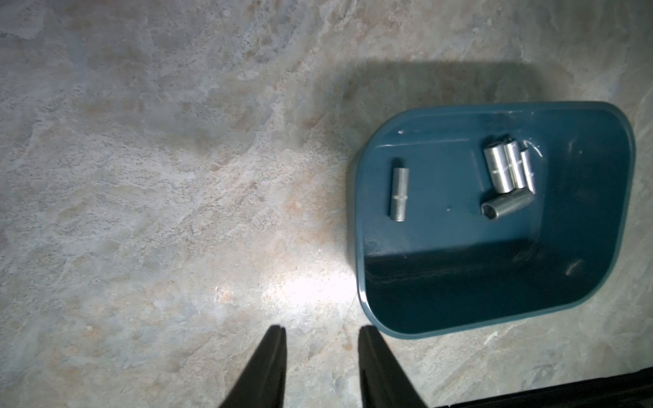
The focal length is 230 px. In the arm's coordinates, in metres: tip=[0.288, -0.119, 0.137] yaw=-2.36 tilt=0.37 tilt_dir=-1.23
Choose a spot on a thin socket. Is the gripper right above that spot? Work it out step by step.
Thin socket: at (400, 173)
Where the gripper would land: (301, 243)
Offset right in the image ≈ 0.092 m
Offset up in the image ≈ 0.063 m
Image right, in the arm's axes = (cos(yaw), sin(yaw)) = (cos(-2.36), sin(-2.36)) = (-0.710, -0.704)
Image up, in the arm's axes = (-sin(yaw), cos(yaw)) = (0.704, -0.710)
Move = offset right * image right + offset up * image up = 0.092 * (-0.710, -0.704) + 0.063 * (0.704, -0.710) = (-0.021, -0.109) m
Target = tip + move = (0.288, -0.119) + (-0.021, -0.109) = (0.267, -0.228) m
Distance to move = sqrt((-0.021)^2 + (-0.109)^2) = 0.111 m
Lined up (within 0.02 m)? 0.111 >= 0.02, so no
